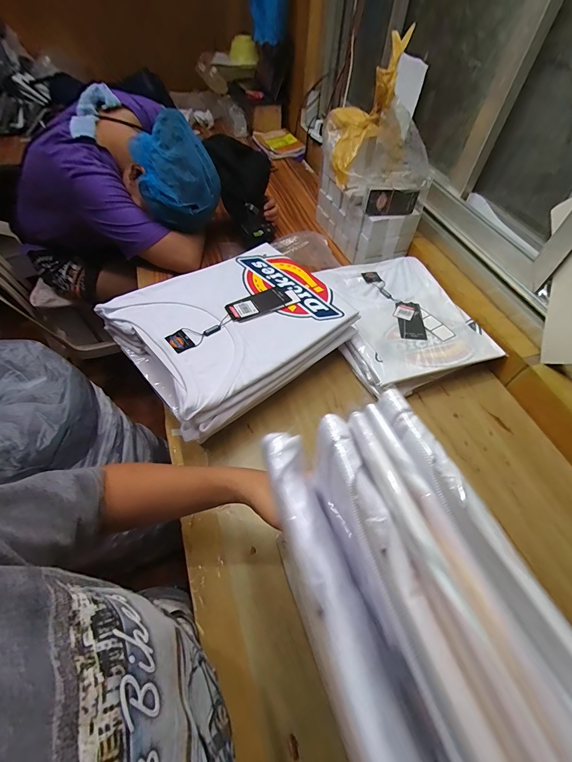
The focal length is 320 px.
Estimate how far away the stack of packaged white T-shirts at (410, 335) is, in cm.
66.7
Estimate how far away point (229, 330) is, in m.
0.52
